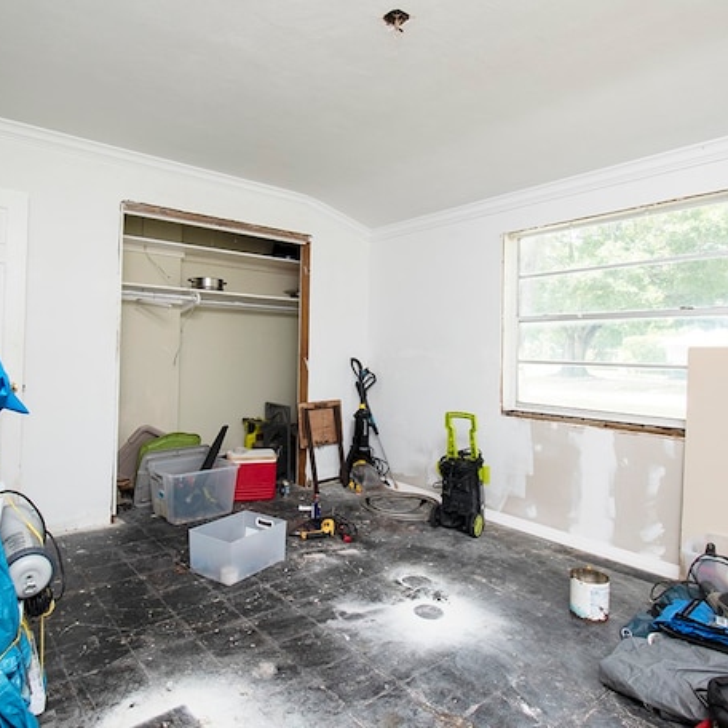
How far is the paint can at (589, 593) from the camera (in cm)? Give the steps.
Edges: (589, 565), (589, 621)
True size ≈ 26.3 cm
Apparent size = 621 − 565 = 56 px
Focal length ≈ 510 px
Distance from the camera = focal length × true size / apparent size = 510 × 26.3 / 56 = 239.5 cm
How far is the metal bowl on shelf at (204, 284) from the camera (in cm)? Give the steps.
Edges: (187, 280), (227, 284)
True size ≈ 35.0 cm
Apparent size = √((227 − 187)² + (284 − 280)²) = 40 px
Distance from the camera = focal length × true size / apparent size = 510 × 35.0 / 40 = 446.2 cm
